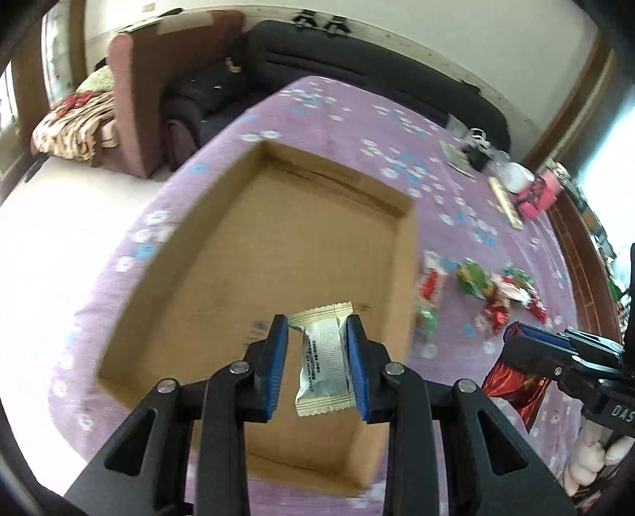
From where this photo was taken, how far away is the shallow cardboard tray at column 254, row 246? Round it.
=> 9 inches.
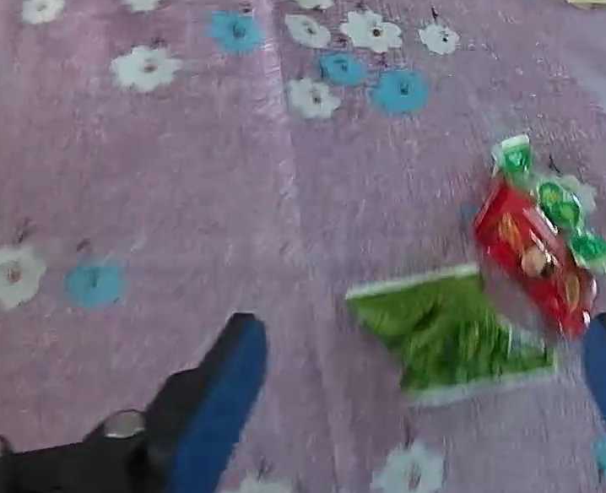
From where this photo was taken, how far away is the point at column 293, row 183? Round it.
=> 7 inches.
